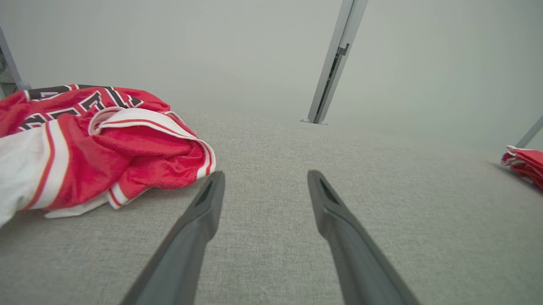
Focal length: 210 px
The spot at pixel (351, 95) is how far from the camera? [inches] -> Approx. 28.8 in
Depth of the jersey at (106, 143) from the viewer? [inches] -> Approx. 6.3 in
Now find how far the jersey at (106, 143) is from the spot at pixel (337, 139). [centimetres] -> Approx. 32.4 cm
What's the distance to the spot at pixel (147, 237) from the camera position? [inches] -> Approx. 6.4 in
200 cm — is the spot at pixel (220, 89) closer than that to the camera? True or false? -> True
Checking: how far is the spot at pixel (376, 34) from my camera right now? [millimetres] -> Approx. 622 mm
